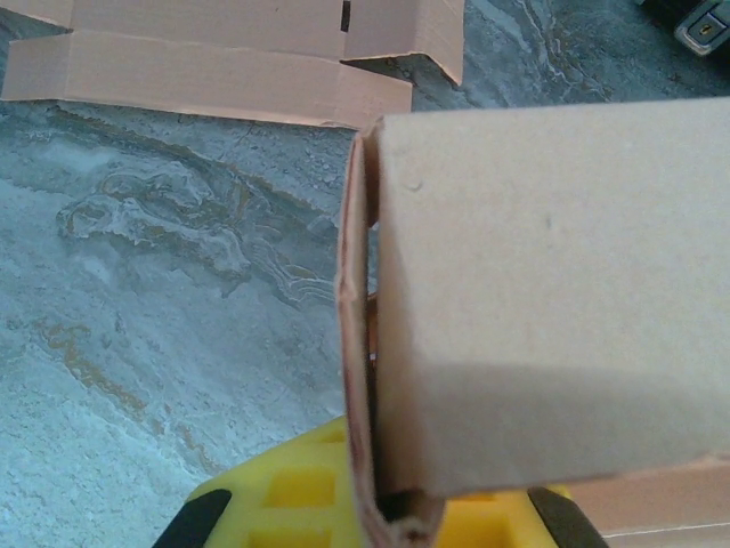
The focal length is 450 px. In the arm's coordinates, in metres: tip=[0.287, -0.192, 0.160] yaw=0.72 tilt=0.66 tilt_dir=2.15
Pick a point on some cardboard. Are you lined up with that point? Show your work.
Cardboard: pixel (553, 325)
Going straight down, the gripper lands at: (345, 399)
Error right in the picture ≈ 0.014 m
Error up in the picture ≈ 0.020 m
Picture right, in the arm's axes = (cos(yaw), sin(yaw)) = (cos(0.72), sin(0.72)) = (0.752, 0.659)
Picture up, in the arm's axes = (-sin(yaw), cos(yaw)) = (-0.659, 0.752)
Move = error right × picture right + error up × picture up = 0.014 × (0.752, 0.659) + 0.020 × (-0.659, 0.752) = (-0.003, 0.024) m
Goal = tip + move = (0.287, -0.192) + (-0.003, 0.024) = (0.284, -0.168) m
Distance to move = √((-0.003)² + 0.024²) = 0.024 m
Lined up (within 0.02 m)? 0.024 ≥ 0.02, so no
